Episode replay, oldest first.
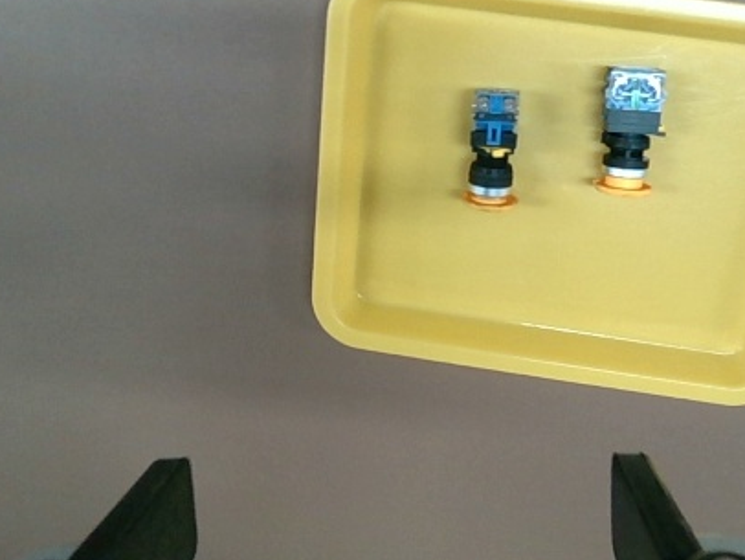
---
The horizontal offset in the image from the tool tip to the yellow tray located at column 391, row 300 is 1.1 inches left.
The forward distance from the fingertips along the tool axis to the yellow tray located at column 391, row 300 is 14.0 inches.
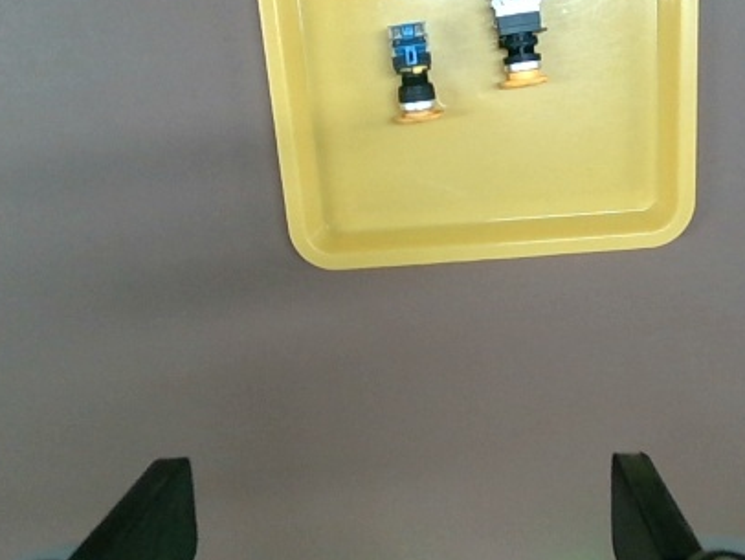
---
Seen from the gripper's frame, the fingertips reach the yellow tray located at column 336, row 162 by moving 3.1 inches left, 1.9 inches up and 17.3 inches forward.
